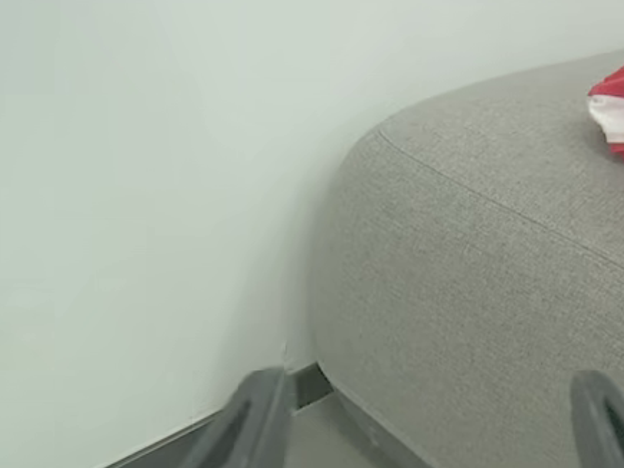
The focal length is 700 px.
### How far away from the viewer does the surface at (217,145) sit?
55.4 centimeters

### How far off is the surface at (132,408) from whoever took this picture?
60.5 centimeters

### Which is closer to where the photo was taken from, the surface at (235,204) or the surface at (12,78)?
the surface at (12,78)

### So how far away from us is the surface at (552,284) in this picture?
40.6 centimeters

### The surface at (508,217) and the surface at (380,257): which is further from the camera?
the surface at (380,257)

